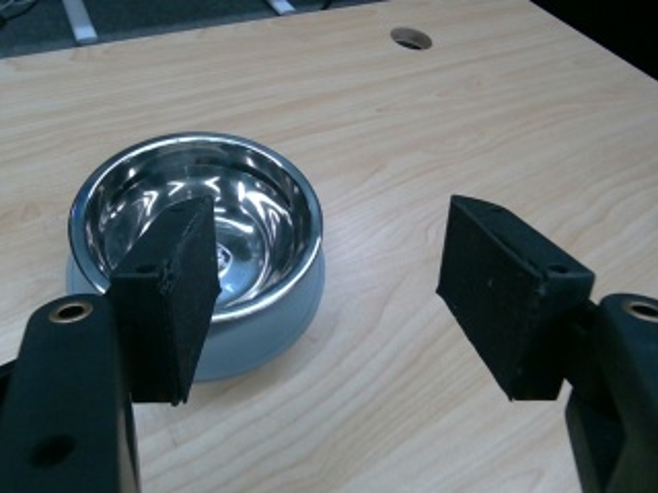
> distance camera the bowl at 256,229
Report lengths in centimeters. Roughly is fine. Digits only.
30
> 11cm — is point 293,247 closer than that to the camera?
Nope
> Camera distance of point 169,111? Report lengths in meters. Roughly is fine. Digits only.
0.37
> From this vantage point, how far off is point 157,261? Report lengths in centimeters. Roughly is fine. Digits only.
8
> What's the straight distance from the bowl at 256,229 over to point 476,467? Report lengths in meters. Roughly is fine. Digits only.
0.19
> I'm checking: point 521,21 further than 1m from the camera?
Nope
